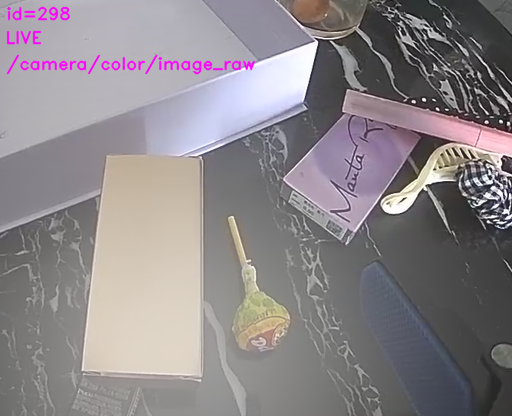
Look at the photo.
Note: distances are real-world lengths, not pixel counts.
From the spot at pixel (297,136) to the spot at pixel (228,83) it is 7.2 cm.
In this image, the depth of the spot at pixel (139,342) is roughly 16.5 cm.
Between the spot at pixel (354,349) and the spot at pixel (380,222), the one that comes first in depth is the spot at pixel (354,349).
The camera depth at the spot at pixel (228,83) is 24.2 cm.
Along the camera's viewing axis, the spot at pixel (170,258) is 18.4 cm out.
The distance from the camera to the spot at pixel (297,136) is 29.7 cm.
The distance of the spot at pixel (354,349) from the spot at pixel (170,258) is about 11.1 cm.
